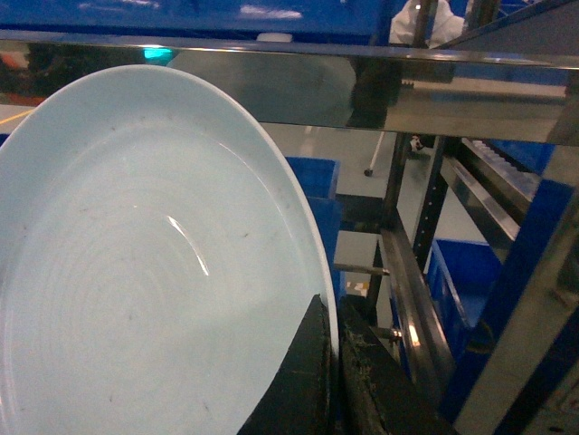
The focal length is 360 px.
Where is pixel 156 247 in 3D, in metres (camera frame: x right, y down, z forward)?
(-0.050, 0.009, 0.132)

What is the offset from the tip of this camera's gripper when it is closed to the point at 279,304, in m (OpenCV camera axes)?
(-0.014, 0.000, 0.005)

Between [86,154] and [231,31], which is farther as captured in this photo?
[231,31]

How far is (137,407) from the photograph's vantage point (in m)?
0.126

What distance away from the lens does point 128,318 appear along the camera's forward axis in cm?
13.4

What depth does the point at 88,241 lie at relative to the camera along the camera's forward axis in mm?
146

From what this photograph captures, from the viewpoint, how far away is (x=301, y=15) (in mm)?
250

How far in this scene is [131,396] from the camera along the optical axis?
12.9 centimetres

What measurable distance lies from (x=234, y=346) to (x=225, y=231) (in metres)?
0.037

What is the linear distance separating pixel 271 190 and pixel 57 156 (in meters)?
0.100

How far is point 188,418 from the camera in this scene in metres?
0.116

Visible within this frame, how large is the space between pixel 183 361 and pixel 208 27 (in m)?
0.233

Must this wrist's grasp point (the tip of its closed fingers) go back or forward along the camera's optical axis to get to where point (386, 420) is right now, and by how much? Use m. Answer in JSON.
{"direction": "back", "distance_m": 0.039}

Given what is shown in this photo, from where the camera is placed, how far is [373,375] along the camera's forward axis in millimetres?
71

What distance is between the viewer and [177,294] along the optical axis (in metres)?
0.126

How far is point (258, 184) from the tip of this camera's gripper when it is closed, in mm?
44

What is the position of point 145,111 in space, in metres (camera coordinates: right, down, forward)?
(-0.055, -0.042, 0.134)

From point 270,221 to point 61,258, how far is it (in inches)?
3.89

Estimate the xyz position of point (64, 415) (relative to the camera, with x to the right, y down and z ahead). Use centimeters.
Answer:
(-8.8, 7.3, 13.8)

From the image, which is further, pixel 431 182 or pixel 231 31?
pixel 431 182

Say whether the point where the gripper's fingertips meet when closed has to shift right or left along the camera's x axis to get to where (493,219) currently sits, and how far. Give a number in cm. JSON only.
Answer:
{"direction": "right", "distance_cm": 33.2}

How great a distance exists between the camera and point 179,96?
121 millimetres

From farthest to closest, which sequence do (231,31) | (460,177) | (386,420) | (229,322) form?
(460,177) > (231,31) > (229,322) > (386,420)

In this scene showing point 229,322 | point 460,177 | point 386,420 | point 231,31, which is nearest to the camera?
point 386,420

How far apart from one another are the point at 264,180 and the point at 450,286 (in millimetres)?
913

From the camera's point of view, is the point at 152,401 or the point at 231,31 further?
the point at 231,31

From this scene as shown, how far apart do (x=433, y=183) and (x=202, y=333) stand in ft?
2.798
